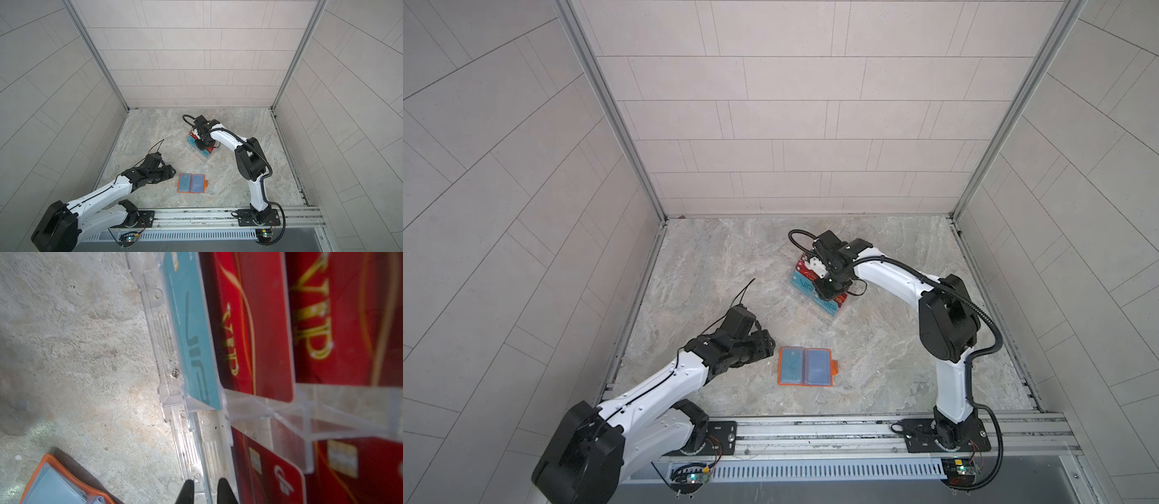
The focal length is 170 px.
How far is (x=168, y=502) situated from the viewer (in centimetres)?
17.7

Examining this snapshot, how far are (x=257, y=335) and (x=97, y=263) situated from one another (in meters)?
0.158

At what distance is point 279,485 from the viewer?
68mm

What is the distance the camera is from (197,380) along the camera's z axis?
103mm

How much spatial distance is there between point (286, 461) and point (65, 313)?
0.204m

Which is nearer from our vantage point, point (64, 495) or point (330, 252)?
point (330, 252)

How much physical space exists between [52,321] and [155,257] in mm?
111

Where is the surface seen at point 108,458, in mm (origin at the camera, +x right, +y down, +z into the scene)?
(-100, 81, 180)

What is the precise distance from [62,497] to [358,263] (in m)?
0.276

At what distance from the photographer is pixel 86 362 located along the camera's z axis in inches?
6.57

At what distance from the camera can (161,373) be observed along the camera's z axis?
0.516 ft

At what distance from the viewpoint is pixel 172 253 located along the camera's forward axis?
3.79 inches

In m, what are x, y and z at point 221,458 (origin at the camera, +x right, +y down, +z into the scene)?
(0.019, 0.073, 0.160)

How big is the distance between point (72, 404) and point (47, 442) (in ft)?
0.192

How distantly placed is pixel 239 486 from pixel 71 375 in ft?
0.587

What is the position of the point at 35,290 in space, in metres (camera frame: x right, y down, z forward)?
(-0.150, -0.075, 0.164)

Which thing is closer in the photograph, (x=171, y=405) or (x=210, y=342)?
(x=210, y=342)

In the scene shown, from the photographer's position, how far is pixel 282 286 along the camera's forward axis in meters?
0.051

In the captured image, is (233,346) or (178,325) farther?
(178,325)

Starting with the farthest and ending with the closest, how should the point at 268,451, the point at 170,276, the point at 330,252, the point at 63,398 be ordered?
the point at 63,398, the point at 170,276, the point at 268,451, the point at 330,252

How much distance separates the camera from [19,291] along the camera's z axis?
166mm

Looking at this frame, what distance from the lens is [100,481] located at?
0.187 m

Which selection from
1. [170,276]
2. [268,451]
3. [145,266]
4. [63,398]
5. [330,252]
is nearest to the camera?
[330,252]
